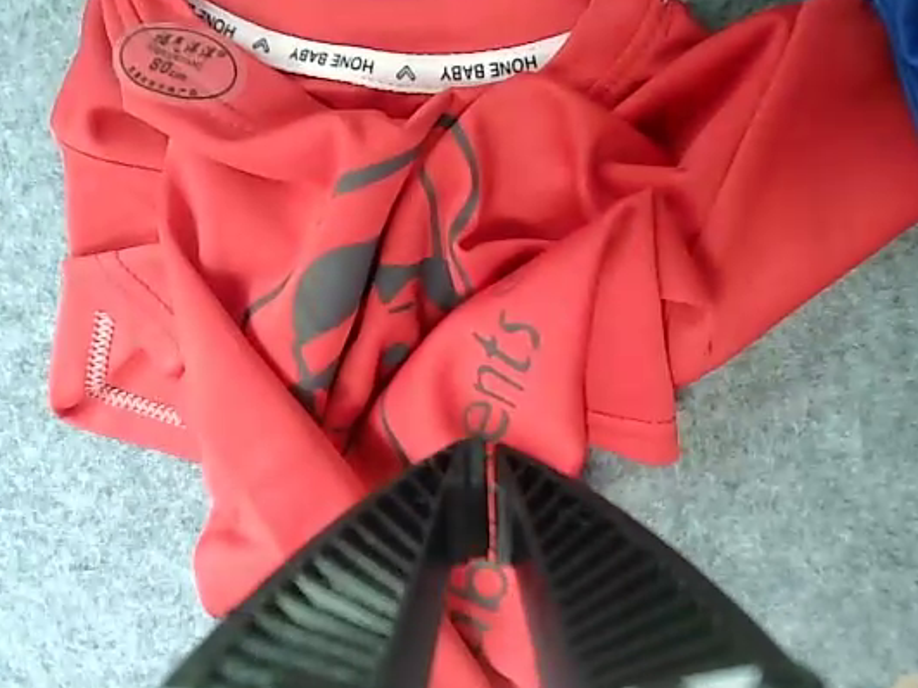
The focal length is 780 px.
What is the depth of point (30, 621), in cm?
28.7
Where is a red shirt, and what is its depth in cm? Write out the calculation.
Pixel: (412, 258)
Edge pixels: (59, 322), (886, 43)
Apparent span = √((886 − 59)² + (322 − 43)²) = 873 px
Physical span ≈ 24.6 cm
Depth = focal length × physical span ÷ apparent span = 780 × 24.6 ÷ 873 = 22.0 cm
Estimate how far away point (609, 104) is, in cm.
19.5
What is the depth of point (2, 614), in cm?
28.8
